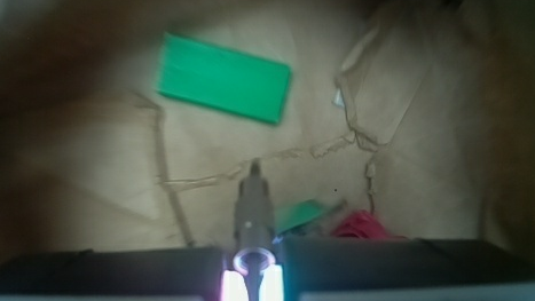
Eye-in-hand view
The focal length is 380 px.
Is the green block near x=202, y=73 too wide to fit between gripper fingers that open to 1.5 centimetres? Yes.
The green block near x=202, y=73 is the target. Which way does the red cloth near x=360, y=226 have to move in the image to reach it, right or left? Left.
The direction from the red cloth near x=360, y=226 to the green block near x=202, y=73 in the image: down or up? Up.
